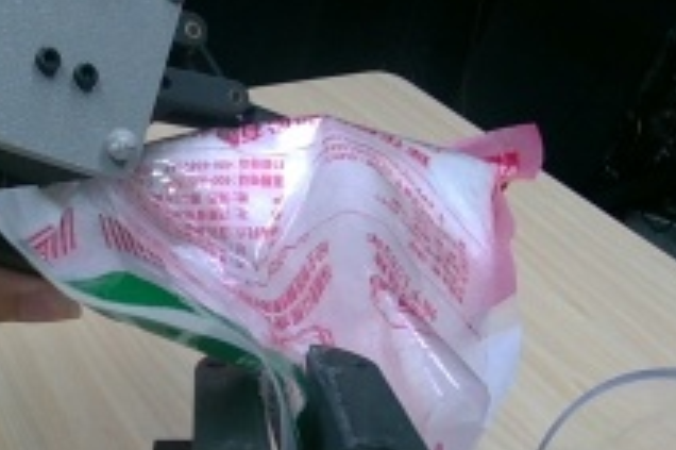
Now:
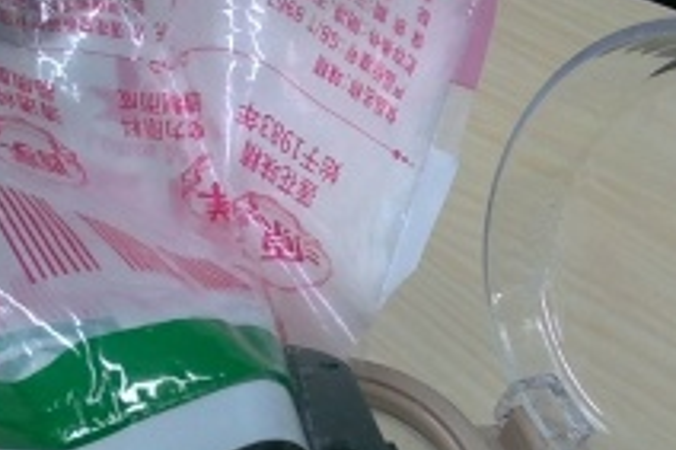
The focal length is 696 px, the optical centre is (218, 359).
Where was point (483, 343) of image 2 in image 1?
out of view
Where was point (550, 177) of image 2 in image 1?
[592, 441]
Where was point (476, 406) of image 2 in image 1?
out of view
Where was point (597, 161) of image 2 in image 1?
[634, 436]
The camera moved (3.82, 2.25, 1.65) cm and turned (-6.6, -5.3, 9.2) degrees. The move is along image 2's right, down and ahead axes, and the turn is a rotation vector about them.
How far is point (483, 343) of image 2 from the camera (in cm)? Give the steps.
Match in image 1: out of view, so can't triangulate
Depth ~ 28.7 cm
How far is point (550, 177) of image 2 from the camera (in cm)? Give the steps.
Match in image 1: (592, 441)
Lens distortion: small
With the camera's turn undone = (592, 441) rotated by (6.6, 5.3, -9.2) degrees = (681, 294)
Parallax in x = 681 - 550 = 131 px
Pixels from centre = 681 - 218 = 463 px
Depth = (focal length * move right - pixels from centre * move ahead) / parallax = (696 * 3.82 - 463 * 1.65) / 131 = (2658.72 - 763.95) / 131 = 1894.77 / 131 = 14.5 cm
